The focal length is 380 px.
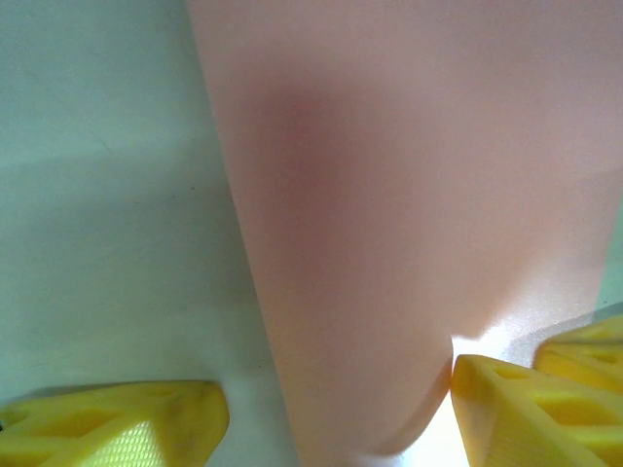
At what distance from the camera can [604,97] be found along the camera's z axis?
71 millimetres

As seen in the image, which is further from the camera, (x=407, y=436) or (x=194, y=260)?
(x=407, y=436)

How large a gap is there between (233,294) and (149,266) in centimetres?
1.6

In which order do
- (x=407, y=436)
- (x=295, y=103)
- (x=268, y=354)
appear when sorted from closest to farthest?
1. (x=295, y=103)
2. (x=268, y=354)
3. (x=407, y=436)

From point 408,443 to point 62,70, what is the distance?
11.3 cm

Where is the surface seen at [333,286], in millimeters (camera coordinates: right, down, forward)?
(4, 11, 76)

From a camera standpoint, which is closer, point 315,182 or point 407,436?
point 315,182

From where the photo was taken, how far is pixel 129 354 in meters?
0.07

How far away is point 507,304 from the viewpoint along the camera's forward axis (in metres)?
0.09

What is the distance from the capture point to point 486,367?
0.08 meters

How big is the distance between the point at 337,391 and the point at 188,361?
0.04 m

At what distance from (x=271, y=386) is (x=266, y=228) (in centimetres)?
3.8

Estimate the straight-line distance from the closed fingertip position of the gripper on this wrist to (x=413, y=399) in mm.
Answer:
25

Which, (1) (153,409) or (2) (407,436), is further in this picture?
(2) (407,436)

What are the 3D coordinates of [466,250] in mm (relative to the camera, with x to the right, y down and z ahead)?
(32, 4, 79)

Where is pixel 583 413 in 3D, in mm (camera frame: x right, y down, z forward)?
(50, 33, 70)

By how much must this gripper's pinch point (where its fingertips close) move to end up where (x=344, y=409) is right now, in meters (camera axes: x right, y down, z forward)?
(0.006, 0.008, -0.001)

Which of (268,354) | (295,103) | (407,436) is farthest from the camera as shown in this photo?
(407,436)

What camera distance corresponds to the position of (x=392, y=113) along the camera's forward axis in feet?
0.21

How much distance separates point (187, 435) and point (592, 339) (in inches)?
3.83

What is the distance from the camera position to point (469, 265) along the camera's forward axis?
0.08m

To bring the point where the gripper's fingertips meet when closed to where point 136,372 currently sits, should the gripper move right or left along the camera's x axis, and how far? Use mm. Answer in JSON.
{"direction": "left", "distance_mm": 36}

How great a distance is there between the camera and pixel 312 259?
0.236 ft

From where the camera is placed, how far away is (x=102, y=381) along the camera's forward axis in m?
0.07

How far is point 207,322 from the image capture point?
0.239ft

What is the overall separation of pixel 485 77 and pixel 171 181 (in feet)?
0.18

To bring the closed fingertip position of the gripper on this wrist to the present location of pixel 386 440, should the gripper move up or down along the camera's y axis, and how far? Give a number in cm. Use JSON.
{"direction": "down", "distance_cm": 2.0}
